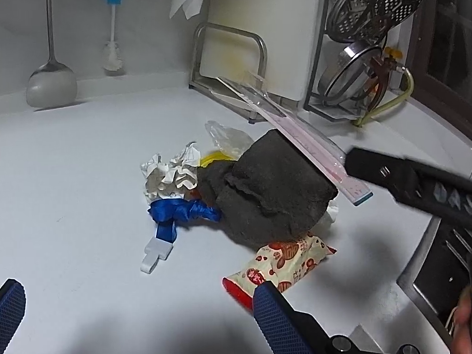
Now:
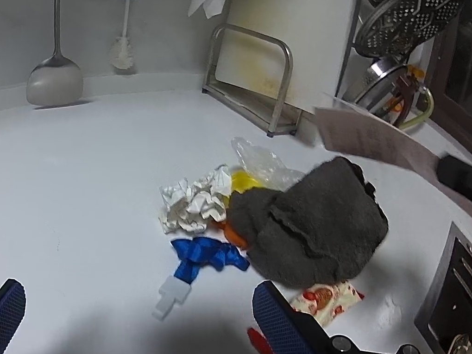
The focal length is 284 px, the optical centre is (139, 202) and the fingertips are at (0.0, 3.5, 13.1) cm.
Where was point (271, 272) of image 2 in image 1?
[234, 232]
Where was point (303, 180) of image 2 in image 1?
[251, 147]
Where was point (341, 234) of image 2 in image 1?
[292, 190]
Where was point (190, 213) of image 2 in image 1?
[166, 184]
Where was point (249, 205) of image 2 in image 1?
[209, 177]
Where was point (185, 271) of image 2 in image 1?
[166, 232]
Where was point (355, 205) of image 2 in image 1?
[301, 163]
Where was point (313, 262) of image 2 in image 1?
[269, 220]
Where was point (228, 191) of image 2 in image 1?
[197, 163]
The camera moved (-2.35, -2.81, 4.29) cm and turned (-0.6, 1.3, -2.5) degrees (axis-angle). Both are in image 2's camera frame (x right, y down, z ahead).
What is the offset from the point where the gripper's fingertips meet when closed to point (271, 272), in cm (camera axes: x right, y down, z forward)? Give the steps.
Match in image 1: (234, 232)
Lens distortion: too large to triangulate
Depth ≈ 20.8 cm
Right of the camera ≈ 10.7 cm
Down from the camera ≈ 5.7 cm
Offset = (right, down, depth) - fingertips = (10.7, 5.7, 20.8) - (0.0, 3.5, 13.1) = (10.7, 2.2, 7.7) cm
Would closing now pinch that exact spot? no
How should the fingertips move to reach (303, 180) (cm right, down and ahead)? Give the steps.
Match in image 1: (251, 147)
Lens distortion: too large to triangulate
Depth ≈ 18.5 cm
Right of the camera ≈ 12.1 cm
Down from the camera ≈ -1.7 cm
Offset = (right, down, depth) - fingertips = (12.1, -1.7, 18.5) - (0.0, 3.5, 13.1) = (12.1, -5.2, 5.4) cm
Would closing now pinch that exact spot? no
